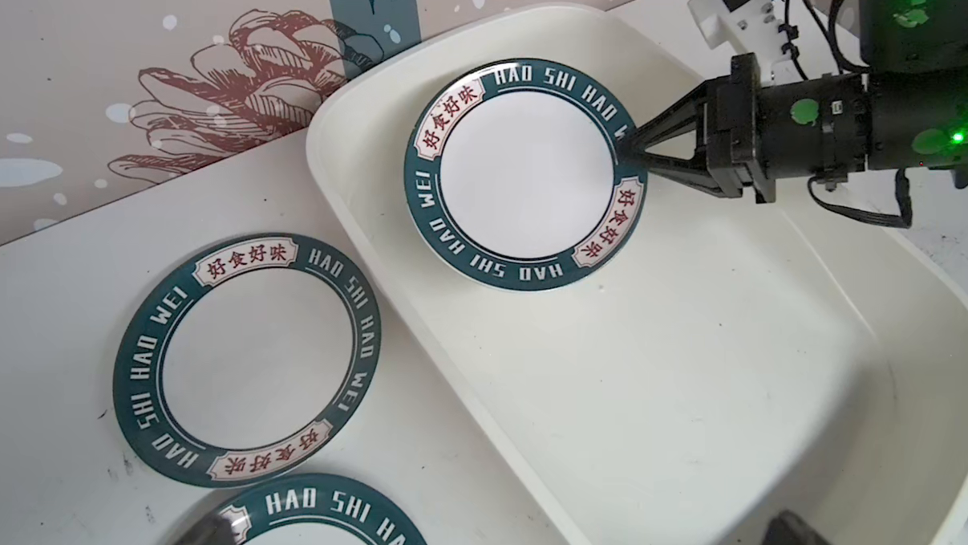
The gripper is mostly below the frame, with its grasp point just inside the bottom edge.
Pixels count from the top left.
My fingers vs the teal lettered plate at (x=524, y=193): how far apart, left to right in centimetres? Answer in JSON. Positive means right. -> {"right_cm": 2.6}
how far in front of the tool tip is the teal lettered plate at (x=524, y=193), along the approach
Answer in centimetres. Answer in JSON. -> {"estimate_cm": 32.0}
